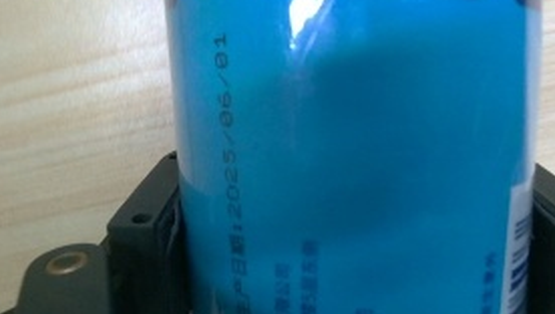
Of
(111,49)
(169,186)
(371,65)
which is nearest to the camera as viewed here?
(371,65)

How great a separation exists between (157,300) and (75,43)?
76mm

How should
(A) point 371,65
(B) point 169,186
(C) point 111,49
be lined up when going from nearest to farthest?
(A) point 371,65 < (B) point 169,186 < (C) point 111,49

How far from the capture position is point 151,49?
0.12 meters

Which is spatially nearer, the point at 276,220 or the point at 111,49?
the point at 276,220

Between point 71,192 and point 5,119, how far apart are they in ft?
0.08

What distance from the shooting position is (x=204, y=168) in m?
0.07

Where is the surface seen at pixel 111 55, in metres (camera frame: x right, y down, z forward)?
(-0.044, -0.027, 0.116)

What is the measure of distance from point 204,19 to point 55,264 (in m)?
0.04

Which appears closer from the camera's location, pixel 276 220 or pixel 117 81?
pixel 276 220

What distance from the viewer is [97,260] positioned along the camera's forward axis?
67 millimetres

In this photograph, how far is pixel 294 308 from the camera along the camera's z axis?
0.06m

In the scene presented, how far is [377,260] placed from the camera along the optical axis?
0.194ft

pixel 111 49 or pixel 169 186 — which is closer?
pixel 169 186

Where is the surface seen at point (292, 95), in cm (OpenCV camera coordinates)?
(0.2, -0.8, 5.7)

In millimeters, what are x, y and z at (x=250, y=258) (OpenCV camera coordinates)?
(-4, 15, 64)

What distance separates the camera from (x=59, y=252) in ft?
0.23

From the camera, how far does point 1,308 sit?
0.406 ft

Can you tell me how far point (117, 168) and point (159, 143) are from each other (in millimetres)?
13

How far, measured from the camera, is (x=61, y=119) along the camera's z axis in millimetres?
118

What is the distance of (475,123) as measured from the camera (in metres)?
0.06

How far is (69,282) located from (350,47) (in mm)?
50
